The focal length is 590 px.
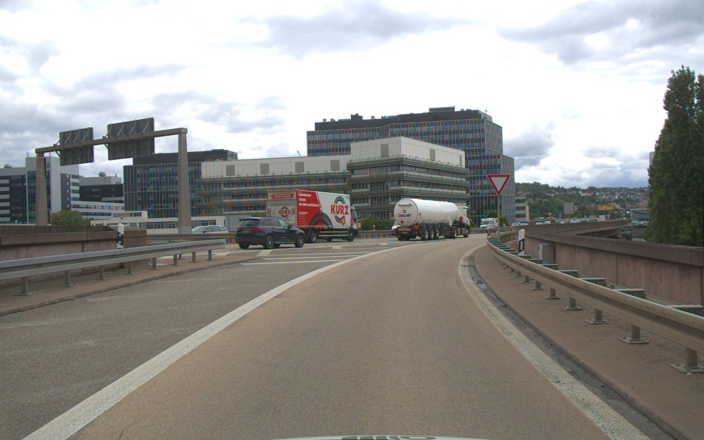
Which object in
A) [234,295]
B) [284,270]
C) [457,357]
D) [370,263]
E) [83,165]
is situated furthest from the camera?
[83,165]

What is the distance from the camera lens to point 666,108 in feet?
178

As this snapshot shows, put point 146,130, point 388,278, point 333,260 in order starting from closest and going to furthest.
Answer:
point 388,278, point 333,260, point 146,130

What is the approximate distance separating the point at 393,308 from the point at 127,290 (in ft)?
19.4

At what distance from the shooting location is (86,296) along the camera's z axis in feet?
37.0

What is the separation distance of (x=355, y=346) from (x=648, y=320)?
3.32 metres

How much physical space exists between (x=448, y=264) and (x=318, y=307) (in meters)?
11.0

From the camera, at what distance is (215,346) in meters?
7.18

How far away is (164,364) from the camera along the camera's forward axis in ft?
20.7

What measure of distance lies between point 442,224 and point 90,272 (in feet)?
138

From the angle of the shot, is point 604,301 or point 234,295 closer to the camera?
point 604,301

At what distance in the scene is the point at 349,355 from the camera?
22.4 feet

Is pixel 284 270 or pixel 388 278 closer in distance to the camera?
pixel 388 278

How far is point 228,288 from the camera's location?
515 inches

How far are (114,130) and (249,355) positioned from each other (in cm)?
3904

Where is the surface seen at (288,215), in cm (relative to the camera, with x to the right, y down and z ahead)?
(-458, -7, 3913)

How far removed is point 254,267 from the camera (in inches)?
751

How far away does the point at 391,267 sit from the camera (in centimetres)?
1929

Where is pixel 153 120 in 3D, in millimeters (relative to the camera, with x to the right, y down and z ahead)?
(-13776, -6175, 39945)

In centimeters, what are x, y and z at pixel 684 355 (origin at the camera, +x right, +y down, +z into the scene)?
(351, 142, 636)

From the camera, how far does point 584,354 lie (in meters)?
6.75

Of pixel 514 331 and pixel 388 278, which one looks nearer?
pixel 514 331

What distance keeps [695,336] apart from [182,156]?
3573 centimetres
